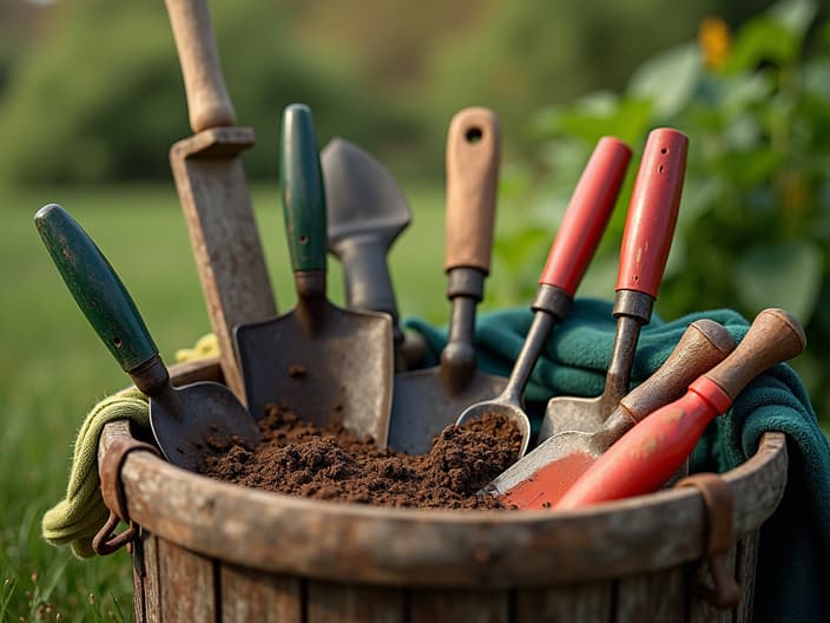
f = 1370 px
From where the camera stands, is the garden tool at (462, 289) or the wooden bucket at (425, 550) closer?
A) the wooden bucket
B) the garden tool
=> A)
distance from the red tool handle at (684, 418) to the green towel at (719, 444)?
A) 4.9 inches
B) 2.8 inches
=> A)
Taking depth into account, what's the distance between the wooden bucket at (425, 550) and the garden tool at (462, 289)?
A) 6.8 inches
B) 14.6 inches
C) 3.1 inches
=> B)
Say how far the point at (783, 428) is from the point at (677, 381).
A) 1.3 inches
B) 2.7 inches
=> B)
Report the depth value at the green towel at (719, 444).
A) 52.8 inches
B) 80.1 inches
C) 22.9 inches
D) 34.8 inches
=> D)
From this vantage point, how far off is the red tool handle at (684, 418)?
A) 30.3 inches
B) 15.8 inches
=> A)
Compute the depth of the point at (130, 339) in camera coordinates.
A) 33.3 inches
B) 47.8 inches
=> A)
Which of these two is further from the camera: the point at (481, 165), the point at (677, 381)?
A) the point at (481, 165)
B) the point at (677, 381)
=> A)
